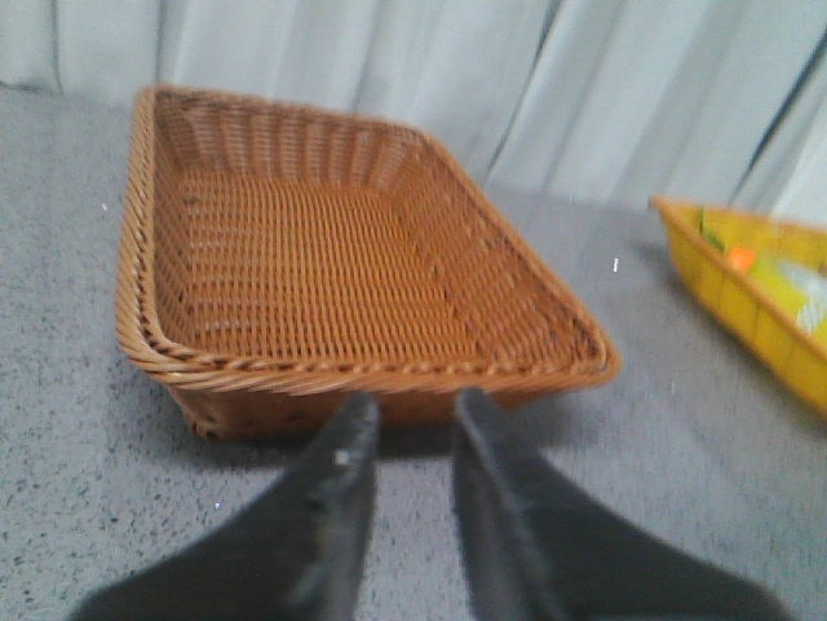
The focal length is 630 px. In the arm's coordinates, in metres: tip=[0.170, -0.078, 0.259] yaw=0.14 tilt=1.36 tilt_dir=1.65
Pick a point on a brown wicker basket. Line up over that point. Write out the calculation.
Brown wicker basket: at (363, 259)
Going straight down, the gripper lands: below the picture
Gap right in the picture ~ 0.011 m
Gap up in the picture ~ 0.316 m
Picture right, in the arm's axes = (cos(yaw), sin(yaw)) = (cos(0.14), sin(0.14)) = (0.990, 0.140)
Picture up, in the arm's axes = (-sin(yaw), cos(yaw)) = (-0.140, 0.990)
Move = gap right * picture right + gap up * picture up = 0.011 * (0.990, 0.140) + 0.316 * (-0.140, 0.990) = (-0.033, 0.314) m
Target = tip + move = (0.170, -0.078) + (-0.033, 0.314) = (0.137, 0.236) m
Length of the move = sqrt((-0.033)**2 + 0.314**2) = 0.316 m
Already lined up (within 0.02 m)? 0.316 >= 0.02, so no
